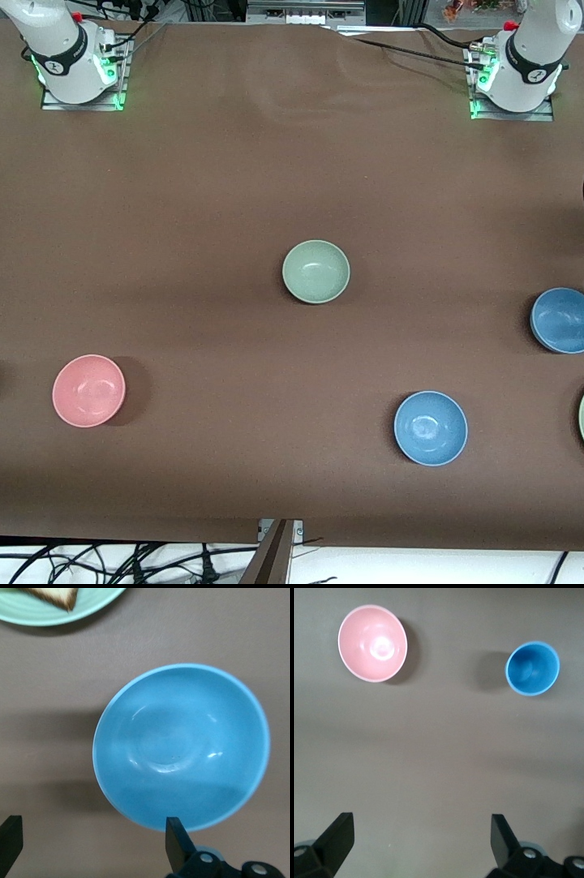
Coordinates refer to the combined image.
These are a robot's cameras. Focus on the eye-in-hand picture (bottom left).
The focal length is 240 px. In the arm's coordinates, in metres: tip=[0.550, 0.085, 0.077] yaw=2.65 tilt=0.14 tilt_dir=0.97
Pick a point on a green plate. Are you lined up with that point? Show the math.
Green plate: pixel (33, 608)
Where the gripper would land: (99, 793)
Error right in the picture ≈ -0.053 m
Error up in the picture ≈ 0.152 m
Picture right, in the arm's axes = (cos(yaw), sin(yaw)) = (cos(2.65), sin(2.65)) = (-0.882, 0.472)
Picture up, in the arm's axes = (-sin(yaw), cos(yaw)) = (-0.472, -0.882)
Move = error right * picture right + error up * picture up = -0.053 * (-0.882, 0.472) + 0.152 * (-0.472, -0.882) = (-0.025, -0.159) m
New position = tip + move = (0.550, 0.085) + (-0.025, -0.159) = (0.525, -0.074) m
Length of the move = sqrt((-0.025)^2 + (-0.159)^2) = 0.161 m
Lined up (within 0.02 m)? 0.161 >= 0.02, so no
